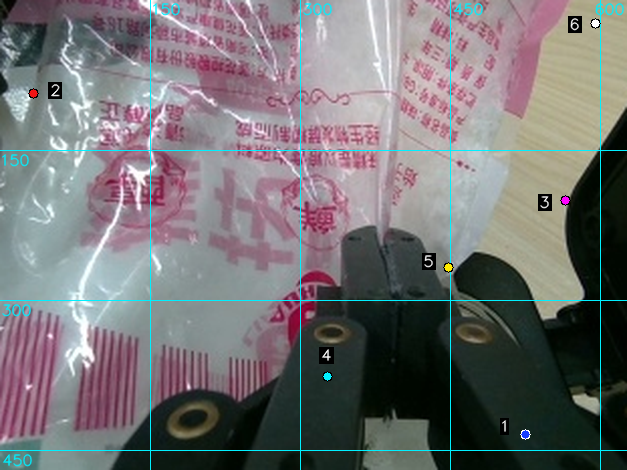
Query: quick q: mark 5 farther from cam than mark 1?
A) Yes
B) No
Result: A) Yes
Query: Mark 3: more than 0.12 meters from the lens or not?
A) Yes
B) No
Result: A) Yes
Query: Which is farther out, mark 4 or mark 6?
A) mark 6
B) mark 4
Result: A) mark 6
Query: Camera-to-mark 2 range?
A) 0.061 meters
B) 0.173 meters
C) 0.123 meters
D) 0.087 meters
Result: C) 0.123 meters
